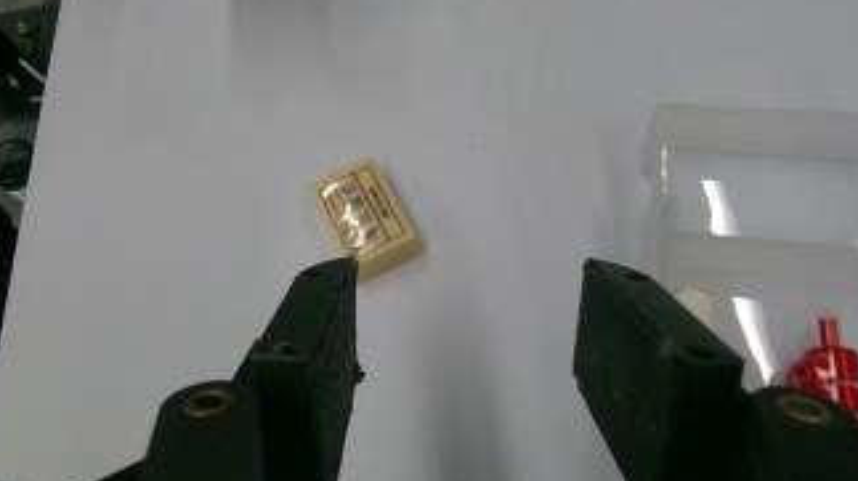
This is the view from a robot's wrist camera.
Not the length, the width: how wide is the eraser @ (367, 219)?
22 mm

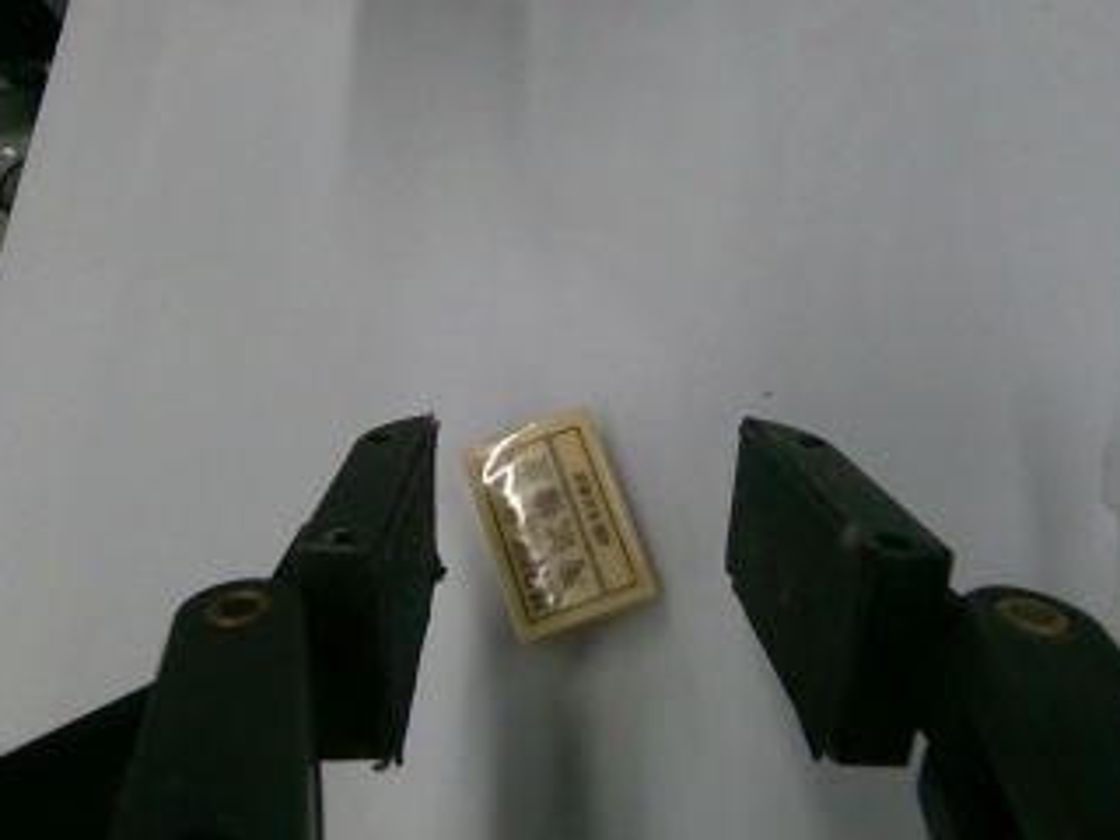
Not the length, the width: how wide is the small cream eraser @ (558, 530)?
23 mm

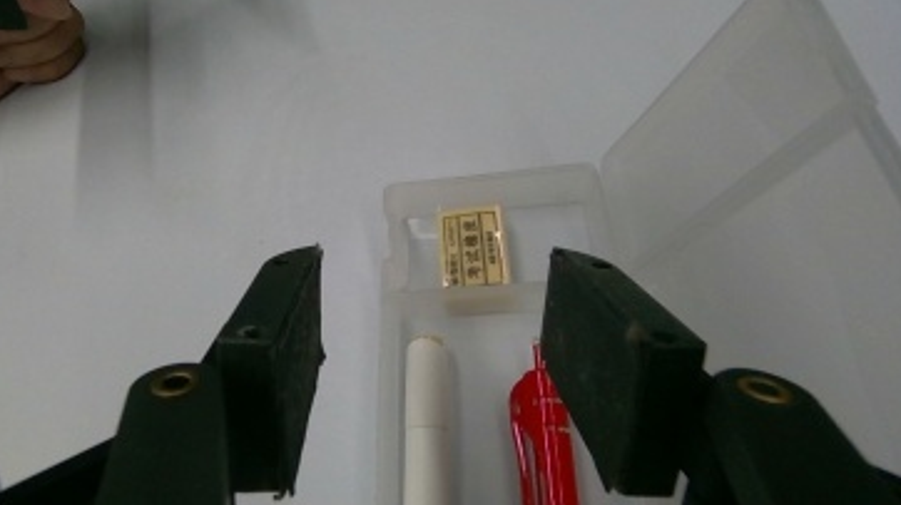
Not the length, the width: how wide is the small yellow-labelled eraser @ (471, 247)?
20 mm

